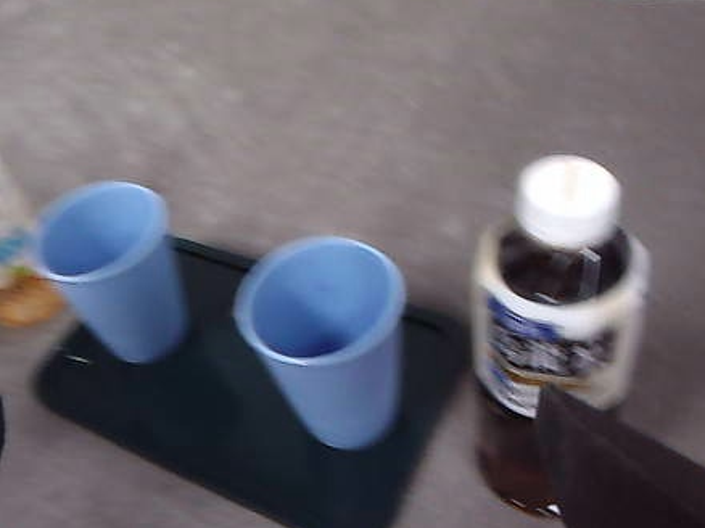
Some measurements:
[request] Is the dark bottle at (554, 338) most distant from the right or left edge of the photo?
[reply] left
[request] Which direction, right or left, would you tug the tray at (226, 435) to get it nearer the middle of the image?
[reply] right
